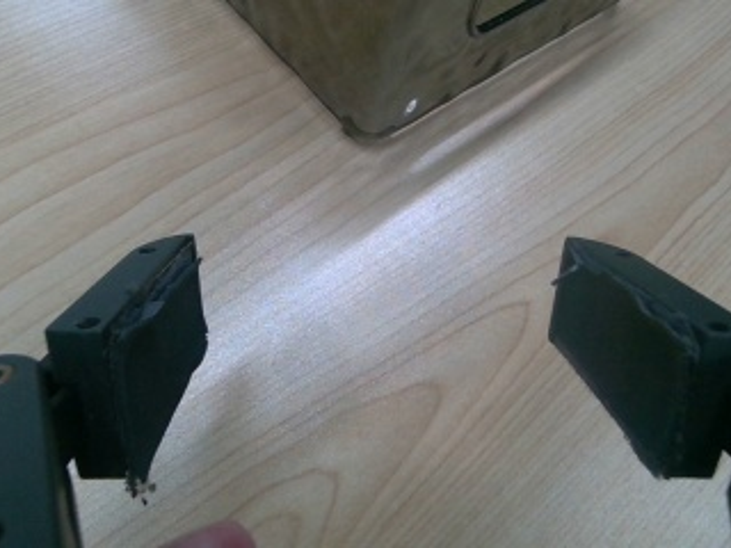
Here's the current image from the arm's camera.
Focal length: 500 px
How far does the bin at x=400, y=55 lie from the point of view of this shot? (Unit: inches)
5.6

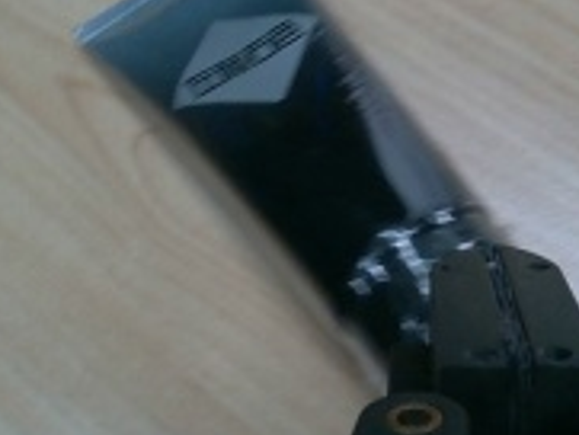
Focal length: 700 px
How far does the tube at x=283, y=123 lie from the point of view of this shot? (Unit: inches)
6.4

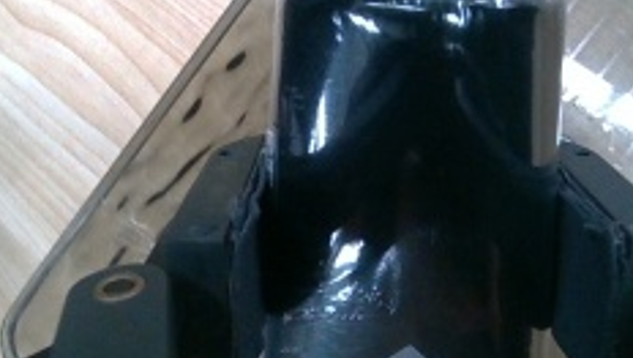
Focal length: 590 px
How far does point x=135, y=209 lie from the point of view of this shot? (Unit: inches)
6.5

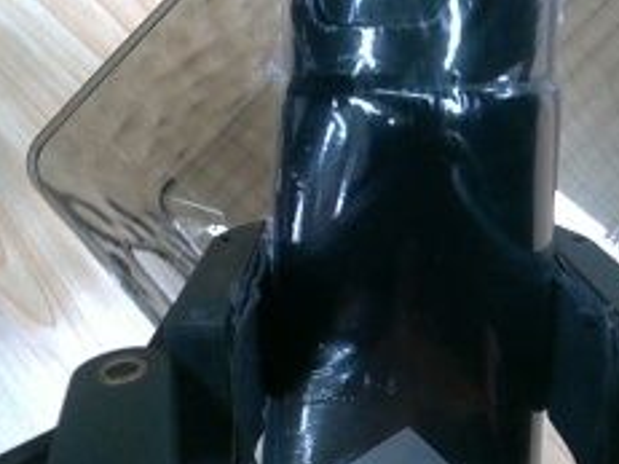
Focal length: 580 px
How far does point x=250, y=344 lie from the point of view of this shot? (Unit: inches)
3.2

